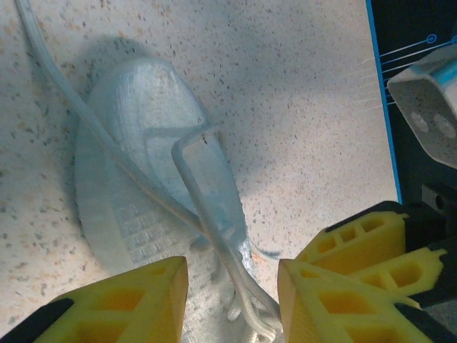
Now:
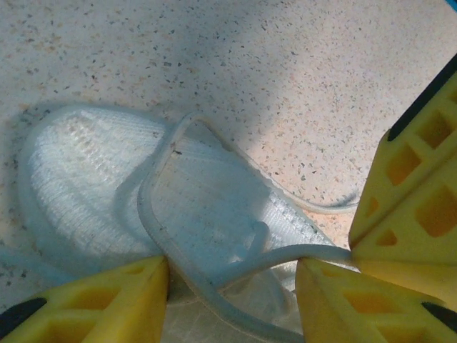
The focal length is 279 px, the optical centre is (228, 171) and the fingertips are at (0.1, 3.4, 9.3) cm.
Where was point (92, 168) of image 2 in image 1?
[152, 110]
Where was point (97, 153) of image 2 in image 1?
[161, 103]
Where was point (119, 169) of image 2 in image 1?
[165, 124]
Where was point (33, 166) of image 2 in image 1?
[125, 79]
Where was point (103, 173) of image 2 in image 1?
[155, 118]
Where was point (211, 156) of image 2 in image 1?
[221, 159]
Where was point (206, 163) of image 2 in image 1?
[217, 162]
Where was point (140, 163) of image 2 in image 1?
[178, 129]
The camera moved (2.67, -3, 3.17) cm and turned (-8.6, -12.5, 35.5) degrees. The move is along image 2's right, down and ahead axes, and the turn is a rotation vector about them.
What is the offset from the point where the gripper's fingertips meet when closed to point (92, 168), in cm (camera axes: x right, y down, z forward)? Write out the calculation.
Same point in image 1: (152, 110)
Lens distortion: small
Corrected for the turn = (152, 110) rotated by (8.6, 12.5, -35.5) degrees = (177, 108)
Disparity in x = 177 - 92 = 85 px
Pixels from centre = 177 - 228 = -51 px
Depth = (focal length * move right - pixels from centre * move ahead) / disparity = (279 * 2.67 - (-51) * 3.17) / 85 = (744.93 - (-161.67)) / 85 = 906.6 / 85 = 10.7 cm
Right of the camera = (x - centre x) * depth / focal length = (92 - 228) * 10.7 / 279 = -5.2 cm
Down from the camera = (y - centre y) * depth / focal length = (168 - 171) * 10.7 / 279 = -0.1 cm
Offset = (right, down, depth) - fingertips = (-5.2, -0.1, 10.7) - (0.1, 3.4, 9.3) = (-5.3, -3.5, 1.4) cm
Is that point where the fingertips would close? no
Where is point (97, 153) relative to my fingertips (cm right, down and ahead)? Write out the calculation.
Same point in image 1: (161, 103)
Lens distortion: small
Corrected for the turn = (161, 103) rotated by (8.6, 12.5, -35.5) degrees = (179, 97)
Disparity in x = 179 - 97 = 82 px
Pixels from centre = 179 - 228 = -49 px
Depth = (focal length * move right - pixels from centre * move ahead) / disparity = (279 * 2.67 - (-49) * 3.17) / 82 = (744.93 - (-155.33)) / 82 = 900.26 / 82 = 11.0 cm
Right of the camera = (x - centre x) * depth / focal length = (97 - 228) * 11.0 / 279 = -5.2 cm
Down from the camera = (y - centre y) * depth / focal length = (153 - 171) * 11.0 / 279 = -0.7 cm
Offset = (right, down, depth) - fingertips = (-5.2, -0.7, 11.0) - (0.1, 3.4, 9.3) = (-5.3, -4.1, 1.7) cm
Is that point where the fingertips would close? no
